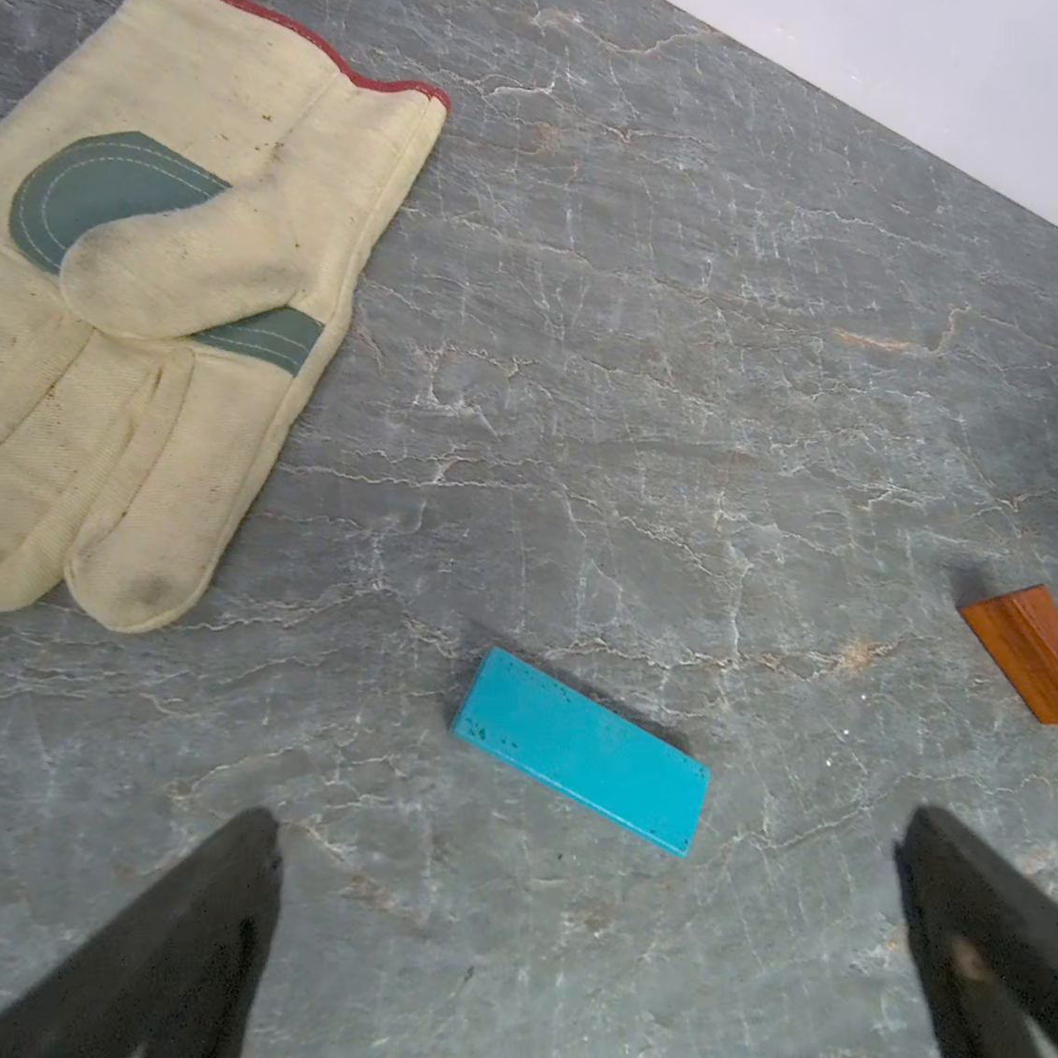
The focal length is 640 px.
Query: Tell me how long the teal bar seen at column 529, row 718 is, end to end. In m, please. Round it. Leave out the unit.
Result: 0.09
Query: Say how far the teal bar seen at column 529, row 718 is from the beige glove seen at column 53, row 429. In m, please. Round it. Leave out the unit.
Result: 0.17
